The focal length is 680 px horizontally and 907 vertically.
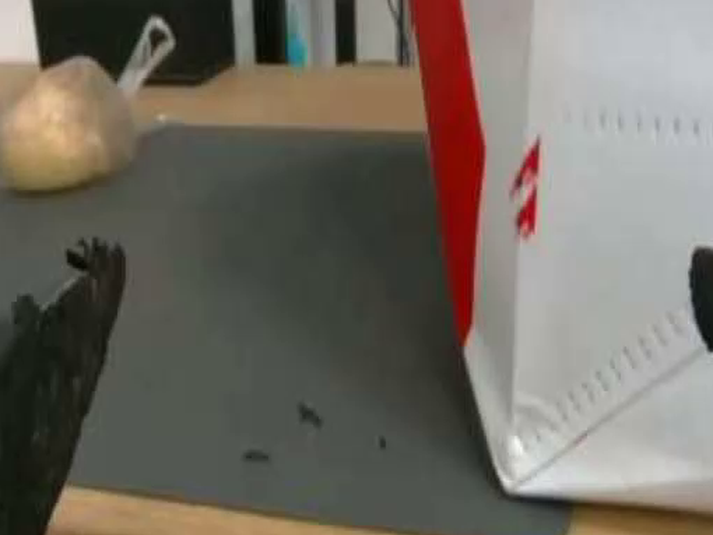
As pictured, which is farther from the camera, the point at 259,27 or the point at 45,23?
the point at 259,27

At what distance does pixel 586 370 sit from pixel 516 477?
0.133 ft

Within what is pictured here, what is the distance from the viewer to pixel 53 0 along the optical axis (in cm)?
78.4

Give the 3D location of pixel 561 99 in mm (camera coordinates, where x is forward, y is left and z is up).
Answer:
(208, -62, 38)

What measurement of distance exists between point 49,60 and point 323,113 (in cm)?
36.3

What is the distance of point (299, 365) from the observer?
330 mm

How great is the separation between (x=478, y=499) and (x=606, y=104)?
4.63 inches

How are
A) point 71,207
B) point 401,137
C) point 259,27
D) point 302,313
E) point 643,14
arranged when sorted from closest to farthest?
point 643,14 < point 302,313 < point 71,207 < point 401,137 < point 259,27

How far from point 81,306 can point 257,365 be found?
0.739ft

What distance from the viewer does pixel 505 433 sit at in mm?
243

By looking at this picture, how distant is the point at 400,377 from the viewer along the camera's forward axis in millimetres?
318

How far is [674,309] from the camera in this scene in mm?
214

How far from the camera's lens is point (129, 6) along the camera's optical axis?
30.21 inches

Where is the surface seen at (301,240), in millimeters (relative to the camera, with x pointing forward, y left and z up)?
(440, 36, 13)

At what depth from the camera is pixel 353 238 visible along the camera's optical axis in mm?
441

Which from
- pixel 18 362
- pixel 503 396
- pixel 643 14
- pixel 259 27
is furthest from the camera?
pixel 259 27

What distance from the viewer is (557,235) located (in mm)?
219

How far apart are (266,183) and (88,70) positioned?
14.9 cm

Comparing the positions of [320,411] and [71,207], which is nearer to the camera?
[320,411]

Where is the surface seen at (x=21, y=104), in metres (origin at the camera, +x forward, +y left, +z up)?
(0.500, 0.248, 0.091)

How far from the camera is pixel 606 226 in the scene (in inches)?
8.42

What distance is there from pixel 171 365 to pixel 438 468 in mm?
141
